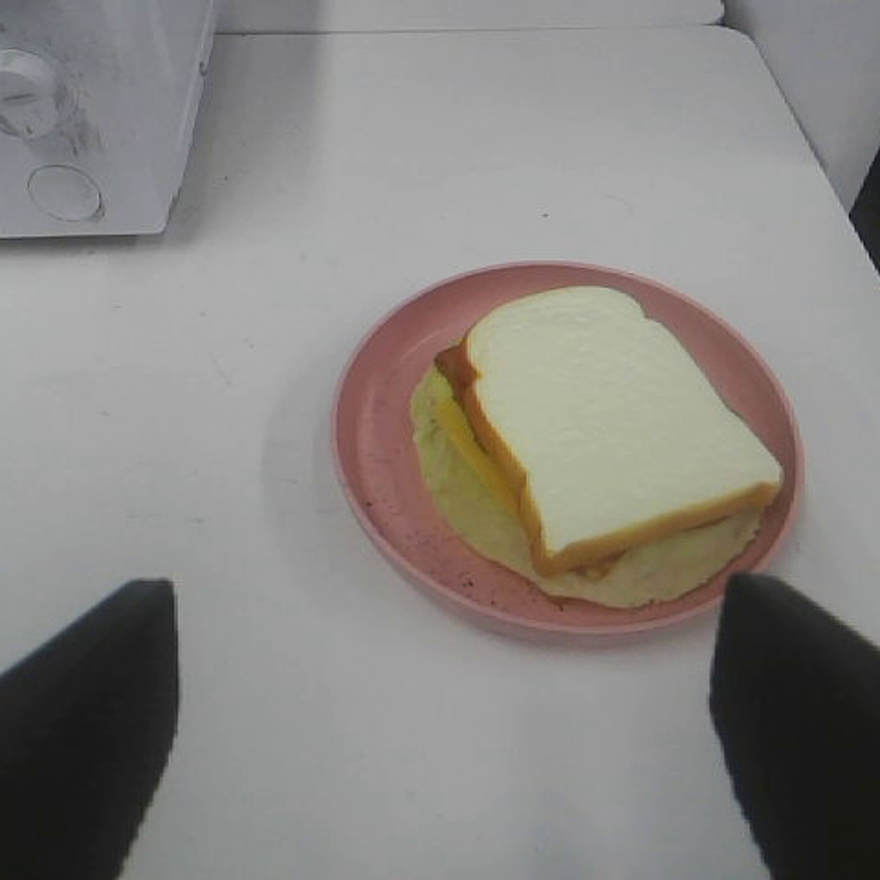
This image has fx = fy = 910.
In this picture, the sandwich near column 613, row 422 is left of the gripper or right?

right

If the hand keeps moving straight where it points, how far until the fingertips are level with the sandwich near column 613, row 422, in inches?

10.0

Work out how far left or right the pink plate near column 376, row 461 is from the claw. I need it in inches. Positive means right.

-1.0

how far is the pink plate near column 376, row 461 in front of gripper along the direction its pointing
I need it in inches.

11.3

